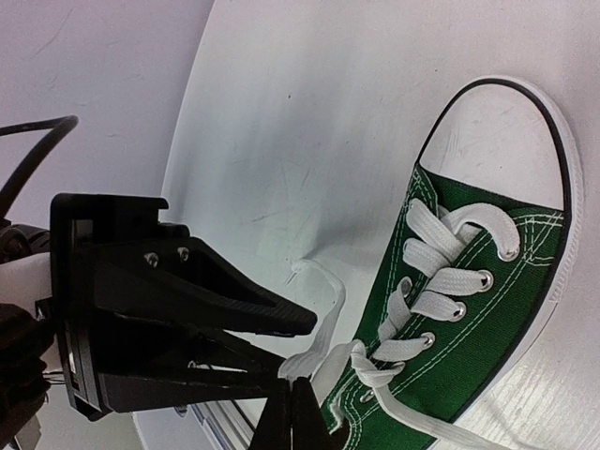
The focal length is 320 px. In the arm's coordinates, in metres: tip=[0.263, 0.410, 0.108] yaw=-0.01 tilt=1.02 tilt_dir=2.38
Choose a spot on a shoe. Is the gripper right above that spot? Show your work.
Shoe: pixel (473, 272)
Spot straight below the gripper: (373, 363)
Offset right in the picture ≈ 0.034 m
Offset up in the picture ≈ 0.035 m
Picture right, in the arm's axes = (cos(yaw), sin(yaw)) = (cos(-0.01), sin(-0.01)) = (1.000, -0.010)
Picture up, in the arm's axes = (-sin(yaw), cos(yaw)) = (0.010, 1.000)
Move = offset right * picture right + offset up * picture up = 0.034 * (1.000, -0.010) + 0.035 * (0.010, 1.000) = (0.034, 0.035) m
New position = tip + move = (0.263, 0.410) + (0.034, 0.035) = (0.297, 0.445) m
Length of the move = sqrt(0.034^2 + 0.035^2) = 0.049 m
Lined up (within 0.02 m)? 0.049 >= 0.02, so no
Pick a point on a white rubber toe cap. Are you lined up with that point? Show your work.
White rubber toe cap: pixel (492, 144)
Spot straight below the gripper: (373, 363)
Offset right in the picture ≈ 0.047 m
Offset up in the picture ≈ 0.085 m
Picture right, in the arm's axes = (cos(yaw), sin(yaw)) = (cos(-0.01), sin(-0.01)) = (1.000, -0.010)
Picture up, in the arm's axes = (-sin(yaw), cos(yaw)) = (0.010, 1.000)
Move = offset right * picture right + offset up * picture up = 0.047 * (1.000, -0.010) + 0.085 * (0.010, 1.000) = (0.048, 0.085) m
New position = tip + move = (0.263, 0.410) + (0.048, 0.085) = (0.311, 0.495) m
Length of the move = sqrt(0.048^2 + 0.085^2) = 0.098 m
Lined up (within 0.02 m)? 0.098 >= 0.02, so no
